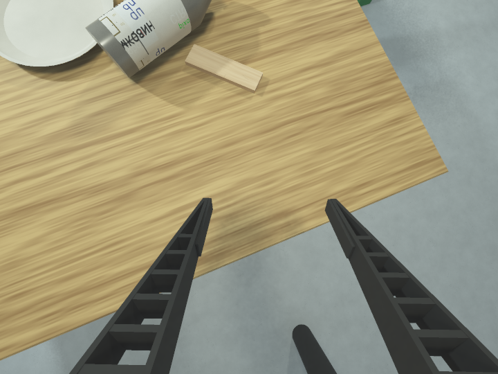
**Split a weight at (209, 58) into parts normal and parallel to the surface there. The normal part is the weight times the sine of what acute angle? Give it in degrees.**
90

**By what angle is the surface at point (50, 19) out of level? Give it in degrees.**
0

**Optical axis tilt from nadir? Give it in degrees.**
9

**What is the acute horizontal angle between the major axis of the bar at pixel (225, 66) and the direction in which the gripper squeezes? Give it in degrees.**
23

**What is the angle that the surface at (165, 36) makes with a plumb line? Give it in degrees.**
7

